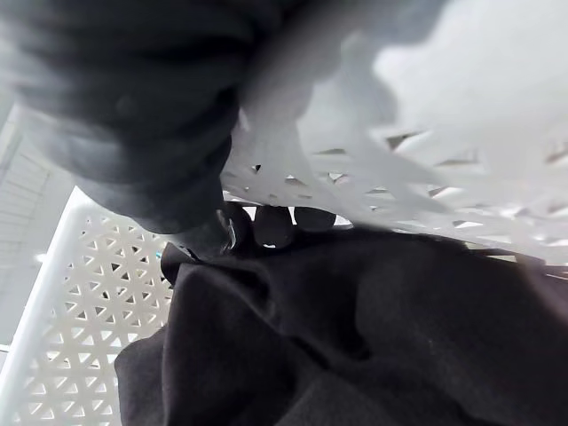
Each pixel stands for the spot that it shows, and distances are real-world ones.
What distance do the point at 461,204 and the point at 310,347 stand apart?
0.07 meters

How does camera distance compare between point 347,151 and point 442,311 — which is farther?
point 442,311

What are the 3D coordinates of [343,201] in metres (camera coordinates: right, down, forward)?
(0.022, -0.007, 0.087)

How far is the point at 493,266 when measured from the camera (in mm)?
93

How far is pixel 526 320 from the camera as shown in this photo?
3.20 inches

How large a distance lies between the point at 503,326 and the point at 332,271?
0.180 ft

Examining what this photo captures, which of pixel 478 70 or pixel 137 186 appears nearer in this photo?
pixel 478 70

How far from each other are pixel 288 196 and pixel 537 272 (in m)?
0.09

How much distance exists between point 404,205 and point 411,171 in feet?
0.06

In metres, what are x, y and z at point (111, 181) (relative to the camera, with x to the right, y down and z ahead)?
(-0.038, -0.010, 0.061)

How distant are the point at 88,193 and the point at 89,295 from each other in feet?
0.36

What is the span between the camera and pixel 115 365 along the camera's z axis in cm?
13.1

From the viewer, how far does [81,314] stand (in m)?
0.15

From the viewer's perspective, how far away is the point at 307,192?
88 mm

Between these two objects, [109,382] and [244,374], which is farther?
[109,382]

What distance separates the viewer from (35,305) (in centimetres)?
13.6

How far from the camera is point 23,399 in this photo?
13.3cm

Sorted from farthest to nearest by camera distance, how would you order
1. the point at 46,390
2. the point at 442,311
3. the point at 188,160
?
the point at 46,390 > the point at 442,311 > the point at 188,160

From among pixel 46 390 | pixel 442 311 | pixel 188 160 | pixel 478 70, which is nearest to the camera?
pixel 478 70

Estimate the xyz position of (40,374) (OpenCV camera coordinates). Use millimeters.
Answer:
(-121, 77, 135)

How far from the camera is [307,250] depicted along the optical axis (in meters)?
0.11

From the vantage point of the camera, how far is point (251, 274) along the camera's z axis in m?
0.11

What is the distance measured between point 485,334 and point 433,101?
0.07 meters
